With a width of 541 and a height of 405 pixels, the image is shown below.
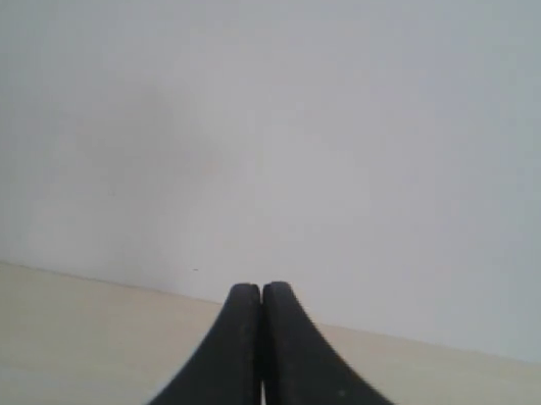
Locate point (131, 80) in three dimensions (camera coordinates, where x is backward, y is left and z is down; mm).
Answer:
(-551, 155, -136)

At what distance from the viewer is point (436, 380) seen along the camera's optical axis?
0.586 meters

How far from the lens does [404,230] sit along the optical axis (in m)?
0.587

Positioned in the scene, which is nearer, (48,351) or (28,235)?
(48,351)

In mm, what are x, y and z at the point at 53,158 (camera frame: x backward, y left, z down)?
(-603, 263, -53)

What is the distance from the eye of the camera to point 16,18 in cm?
54.0

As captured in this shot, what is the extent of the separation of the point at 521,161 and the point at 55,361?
52.7cm

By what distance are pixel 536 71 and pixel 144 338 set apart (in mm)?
504

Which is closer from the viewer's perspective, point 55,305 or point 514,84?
point 514,84

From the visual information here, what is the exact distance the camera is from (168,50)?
1.756 feet

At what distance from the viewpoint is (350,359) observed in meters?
0.598

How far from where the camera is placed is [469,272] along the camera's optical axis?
60.1 centimetres

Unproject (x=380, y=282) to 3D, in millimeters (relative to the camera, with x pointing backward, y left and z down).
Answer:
(-620, -132, 96)

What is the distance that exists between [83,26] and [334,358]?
21.43 inches

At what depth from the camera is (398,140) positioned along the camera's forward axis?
0.544 m

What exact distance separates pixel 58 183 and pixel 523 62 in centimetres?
53.5

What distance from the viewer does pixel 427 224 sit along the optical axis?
58.2cm

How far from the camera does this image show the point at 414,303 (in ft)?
2.054

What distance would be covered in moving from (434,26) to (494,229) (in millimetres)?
233

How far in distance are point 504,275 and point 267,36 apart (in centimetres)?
38.2

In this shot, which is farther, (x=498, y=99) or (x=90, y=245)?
(x=90, y=245)
